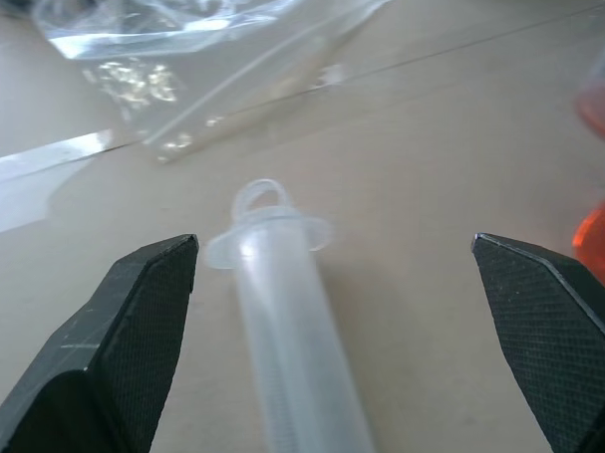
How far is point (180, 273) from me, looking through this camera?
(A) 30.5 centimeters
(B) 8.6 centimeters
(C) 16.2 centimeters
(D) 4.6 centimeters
(B) 8.6 centimeters
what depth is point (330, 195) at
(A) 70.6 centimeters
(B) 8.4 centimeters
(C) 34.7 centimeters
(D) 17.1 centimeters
(D) 17.1 centimeters
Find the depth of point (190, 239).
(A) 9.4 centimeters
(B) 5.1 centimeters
(A) 9.4 centimeters
